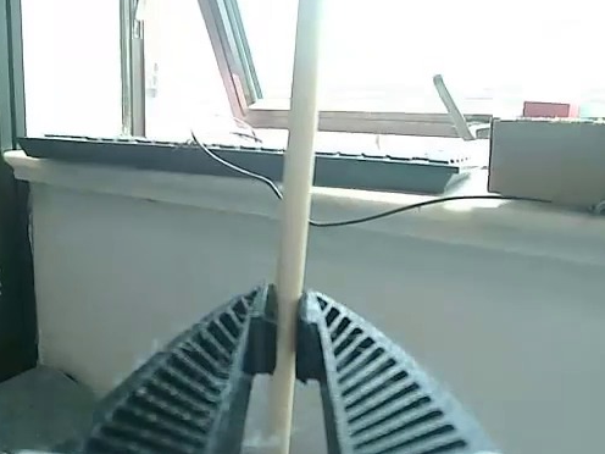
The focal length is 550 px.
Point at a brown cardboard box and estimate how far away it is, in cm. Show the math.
Pixel: (564, 161)
Opposite edges: (592, 204), (596, 121)
Apparent span = √((596 - 592)² + (204 - 121)²) = 83 px
Physical span ≈ 5.1 cm
Distance from the camera = focal length · physical span / apparent span = 550 · 5.1 / 83 = 33.8 cm
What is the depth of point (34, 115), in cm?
67.5
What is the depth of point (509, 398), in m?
0.408
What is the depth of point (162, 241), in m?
0.573
